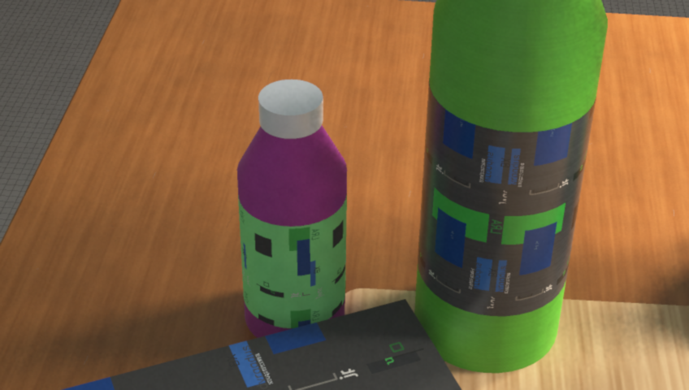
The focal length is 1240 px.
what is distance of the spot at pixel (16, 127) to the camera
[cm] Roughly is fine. Somewhere near 205 cm.
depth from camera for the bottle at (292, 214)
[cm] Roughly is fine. Roughly 58 cm.
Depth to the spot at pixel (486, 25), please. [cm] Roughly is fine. Depth: 51 cm.
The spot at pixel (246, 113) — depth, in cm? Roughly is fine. 81 cm from the camera.
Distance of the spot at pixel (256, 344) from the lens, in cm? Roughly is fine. About 61 cm.
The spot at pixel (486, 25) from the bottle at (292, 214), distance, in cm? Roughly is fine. Around 13 cm, point to point.
